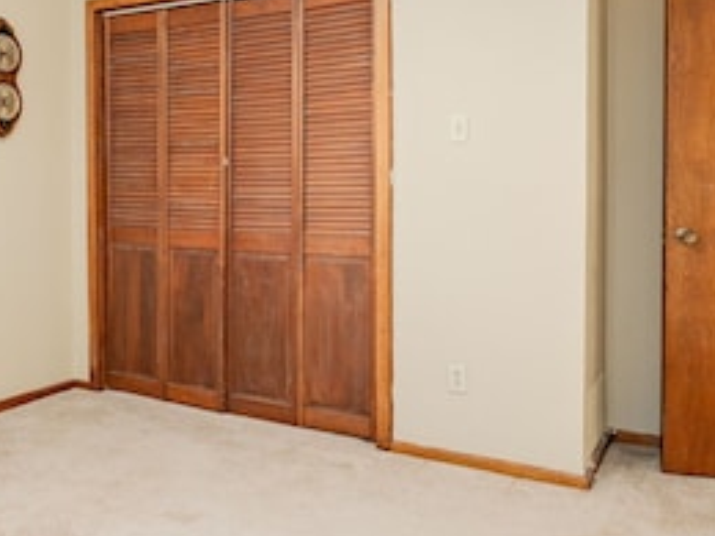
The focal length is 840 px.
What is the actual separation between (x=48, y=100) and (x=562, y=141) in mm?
2371

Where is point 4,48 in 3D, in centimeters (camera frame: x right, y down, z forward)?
(-162, -101, 357)

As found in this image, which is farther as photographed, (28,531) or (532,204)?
(532,204)

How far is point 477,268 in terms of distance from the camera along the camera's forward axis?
3.39 metres

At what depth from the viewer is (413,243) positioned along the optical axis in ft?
11.4

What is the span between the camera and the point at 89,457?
320 cm

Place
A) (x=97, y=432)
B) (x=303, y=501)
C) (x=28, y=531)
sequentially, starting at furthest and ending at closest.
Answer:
(x=97, y=432) → (x=303, y=501) → (x=28, y=531)

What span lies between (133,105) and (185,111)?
0.32 m

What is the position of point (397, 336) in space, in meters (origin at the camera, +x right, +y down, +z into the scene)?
(0.13, 0.27, 3.54)

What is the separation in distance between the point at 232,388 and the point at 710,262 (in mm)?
1986

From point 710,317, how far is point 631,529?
3.07 feet

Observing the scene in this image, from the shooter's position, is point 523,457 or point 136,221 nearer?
point 523,457

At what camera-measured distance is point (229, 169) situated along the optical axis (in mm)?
3824

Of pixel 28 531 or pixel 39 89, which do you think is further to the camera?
pixel 39 89

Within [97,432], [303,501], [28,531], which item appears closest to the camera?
[28,531]

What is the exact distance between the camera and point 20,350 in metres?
3.85

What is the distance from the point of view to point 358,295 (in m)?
3.65

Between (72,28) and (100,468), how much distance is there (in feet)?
7.38

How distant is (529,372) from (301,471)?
913mm

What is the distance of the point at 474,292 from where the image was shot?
11.2 ft

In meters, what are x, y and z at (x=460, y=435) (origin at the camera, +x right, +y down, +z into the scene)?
(0.36, 0.63, 3.47)

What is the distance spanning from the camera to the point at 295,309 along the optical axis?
12.3 feet

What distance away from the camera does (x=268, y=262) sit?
12.5 ft
